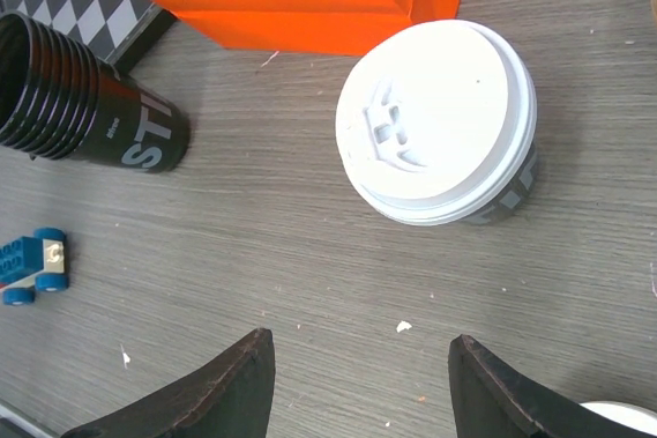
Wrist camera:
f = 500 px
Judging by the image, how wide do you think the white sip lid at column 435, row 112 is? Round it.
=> 3 inches
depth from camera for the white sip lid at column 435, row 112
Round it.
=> 8 inches
